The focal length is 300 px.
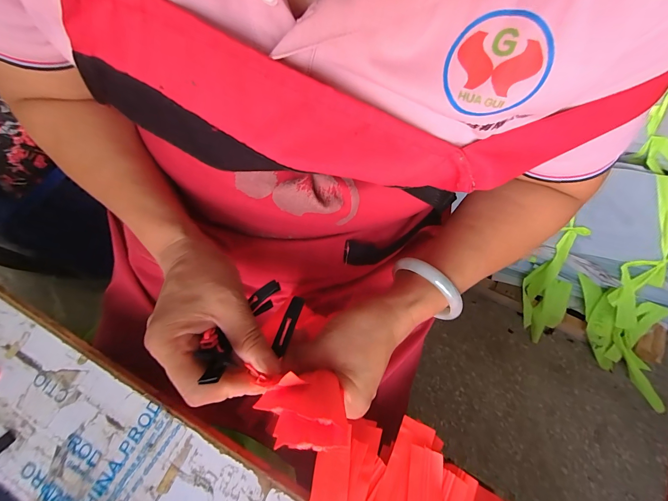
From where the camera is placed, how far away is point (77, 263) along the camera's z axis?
704mm

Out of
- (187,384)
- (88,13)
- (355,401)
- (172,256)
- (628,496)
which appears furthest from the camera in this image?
(628,496)

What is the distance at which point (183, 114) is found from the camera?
0.176m

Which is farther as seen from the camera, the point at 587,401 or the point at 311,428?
the point at 587,401

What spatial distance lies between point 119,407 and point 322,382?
237mm

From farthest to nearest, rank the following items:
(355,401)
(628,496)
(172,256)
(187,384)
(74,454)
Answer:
1. (628,496)
2. (74,454)
3. (172,256)
4. (355,401)
5. (187,384)

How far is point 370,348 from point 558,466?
1080 millimetres

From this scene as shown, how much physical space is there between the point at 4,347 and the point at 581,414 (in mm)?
1338

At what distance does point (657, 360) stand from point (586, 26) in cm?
119.7

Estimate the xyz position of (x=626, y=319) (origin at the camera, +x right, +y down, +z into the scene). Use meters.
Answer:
(0.793, 0.187, 0.821)

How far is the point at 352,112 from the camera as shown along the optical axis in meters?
0.172

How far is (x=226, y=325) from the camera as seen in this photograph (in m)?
0.211

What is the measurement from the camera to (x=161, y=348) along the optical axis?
19.2 centimetres

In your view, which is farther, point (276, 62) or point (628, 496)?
point (628, 496)

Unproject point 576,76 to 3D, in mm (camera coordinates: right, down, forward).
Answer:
(117, -84, 146)

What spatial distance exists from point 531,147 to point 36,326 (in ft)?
1.633

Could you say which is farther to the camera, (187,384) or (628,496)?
(628,496)

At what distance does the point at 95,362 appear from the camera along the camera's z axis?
0.316 m

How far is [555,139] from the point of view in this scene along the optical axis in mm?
199

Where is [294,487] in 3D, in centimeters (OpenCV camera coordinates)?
(-3.6, 21.7, 27.7)

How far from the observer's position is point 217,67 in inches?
6.23

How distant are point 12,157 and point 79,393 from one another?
1.726ft

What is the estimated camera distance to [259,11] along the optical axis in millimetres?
154
